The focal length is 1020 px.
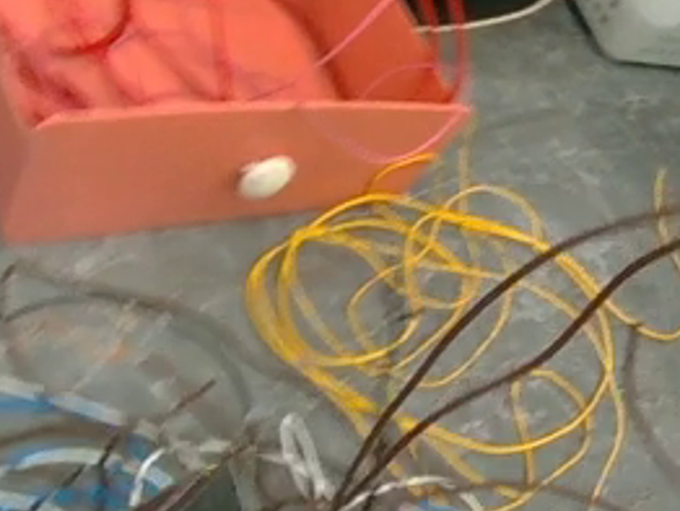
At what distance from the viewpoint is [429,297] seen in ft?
1.468

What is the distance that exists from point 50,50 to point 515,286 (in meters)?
0.223

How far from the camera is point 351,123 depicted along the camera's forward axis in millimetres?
399

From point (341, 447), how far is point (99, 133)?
0.457ft

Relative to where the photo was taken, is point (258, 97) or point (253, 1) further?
point (253, 1)

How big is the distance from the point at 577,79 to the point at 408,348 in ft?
0.884

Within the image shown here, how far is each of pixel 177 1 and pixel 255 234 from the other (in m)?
0.126

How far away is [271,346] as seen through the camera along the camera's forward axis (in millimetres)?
395

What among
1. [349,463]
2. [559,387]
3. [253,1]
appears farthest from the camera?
[253,1]

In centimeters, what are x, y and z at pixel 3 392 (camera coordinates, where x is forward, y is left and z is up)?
(34.1, 10.7, -4.5)

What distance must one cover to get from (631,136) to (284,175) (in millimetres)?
294

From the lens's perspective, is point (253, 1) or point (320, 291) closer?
point (320, 291)

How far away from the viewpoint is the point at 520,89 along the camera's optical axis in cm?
58.3

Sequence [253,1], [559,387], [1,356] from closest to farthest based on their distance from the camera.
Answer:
[1,356], [559,387], [253,1]

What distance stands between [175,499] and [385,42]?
0.366m

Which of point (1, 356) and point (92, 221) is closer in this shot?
point (1, 356)

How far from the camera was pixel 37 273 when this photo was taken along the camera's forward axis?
0.373m

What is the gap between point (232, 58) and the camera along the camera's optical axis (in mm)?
479

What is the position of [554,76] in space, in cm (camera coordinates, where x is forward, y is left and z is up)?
(60.8, -12.8, 10.6)

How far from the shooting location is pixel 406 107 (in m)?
0.407

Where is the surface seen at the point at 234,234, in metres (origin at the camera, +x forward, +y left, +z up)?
(0.421, 0.041, 0.008)

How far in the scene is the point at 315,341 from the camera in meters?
0.407

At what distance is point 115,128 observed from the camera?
343 millimetres
